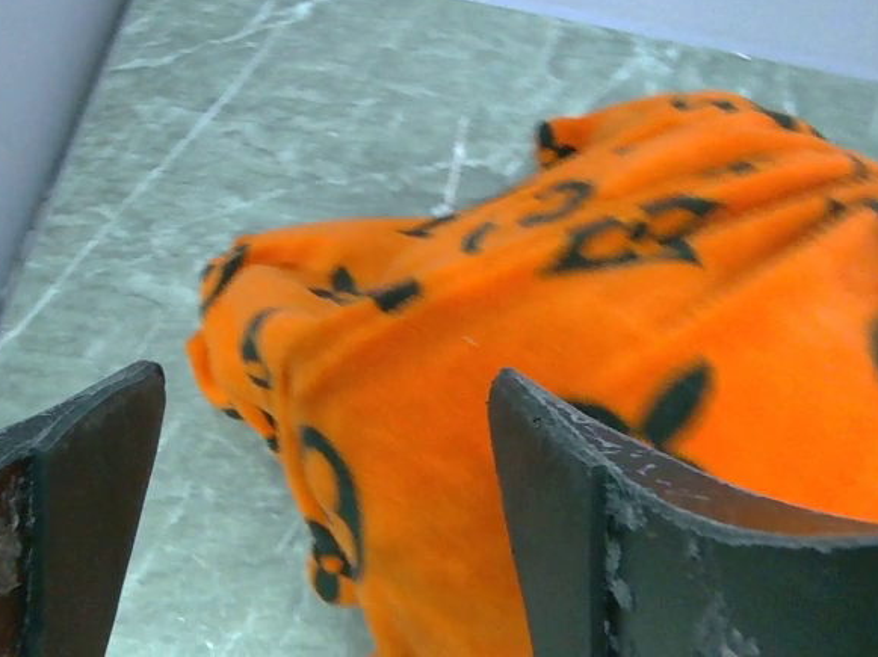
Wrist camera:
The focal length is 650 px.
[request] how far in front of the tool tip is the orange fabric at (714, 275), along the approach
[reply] Close to 2.1in.
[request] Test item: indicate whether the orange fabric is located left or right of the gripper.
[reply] Easy: right.
